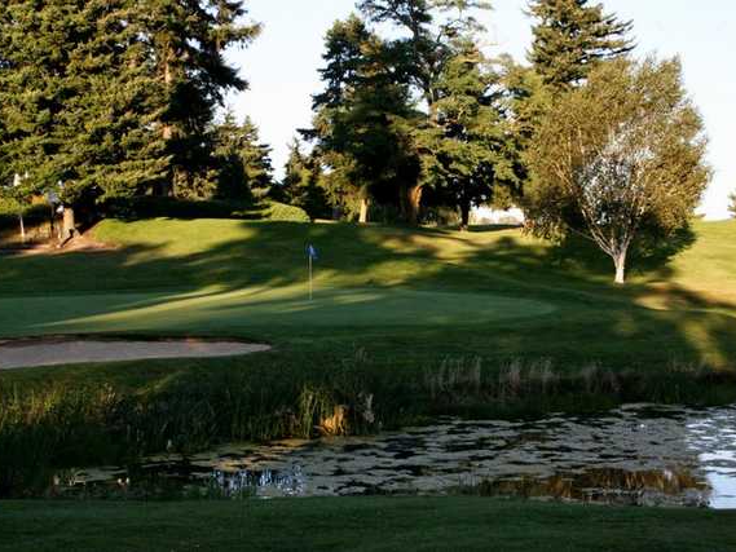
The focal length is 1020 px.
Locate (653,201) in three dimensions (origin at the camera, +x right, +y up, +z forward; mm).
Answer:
(13827, 3629, 49595)

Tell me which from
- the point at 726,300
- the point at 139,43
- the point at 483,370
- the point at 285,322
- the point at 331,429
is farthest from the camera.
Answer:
the point at 139,43

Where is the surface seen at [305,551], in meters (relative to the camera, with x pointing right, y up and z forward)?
(-0.44, -1.95, 7.21)

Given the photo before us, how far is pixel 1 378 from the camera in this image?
17.4 m

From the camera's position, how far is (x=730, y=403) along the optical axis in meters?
20.1

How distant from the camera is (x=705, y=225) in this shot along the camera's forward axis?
72261 millimetres

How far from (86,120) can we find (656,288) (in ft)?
100

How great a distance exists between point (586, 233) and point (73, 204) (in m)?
28.4

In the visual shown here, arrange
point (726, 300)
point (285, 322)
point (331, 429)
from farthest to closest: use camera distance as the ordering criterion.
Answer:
point (726, 300) → point (285, 322) → point (331, 429)

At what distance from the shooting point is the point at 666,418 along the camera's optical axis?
1846 centimetres

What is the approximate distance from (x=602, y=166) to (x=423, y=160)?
18954mm

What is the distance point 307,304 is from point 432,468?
16597mm

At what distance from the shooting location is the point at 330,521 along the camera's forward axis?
27.2ft

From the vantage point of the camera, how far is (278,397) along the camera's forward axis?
55.9ft

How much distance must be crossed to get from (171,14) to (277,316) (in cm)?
4143

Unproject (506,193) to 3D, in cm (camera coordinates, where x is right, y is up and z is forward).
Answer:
(1020, 610, 7539)

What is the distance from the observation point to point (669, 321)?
28.0 m

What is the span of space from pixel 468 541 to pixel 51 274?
40.4 meters

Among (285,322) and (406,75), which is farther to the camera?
(406,75)

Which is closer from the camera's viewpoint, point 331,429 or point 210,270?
point 331,429

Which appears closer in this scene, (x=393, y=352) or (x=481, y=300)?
(x=393, y=352)

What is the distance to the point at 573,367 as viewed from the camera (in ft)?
72.5

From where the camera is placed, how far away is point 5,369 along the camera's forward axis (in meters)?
18.6
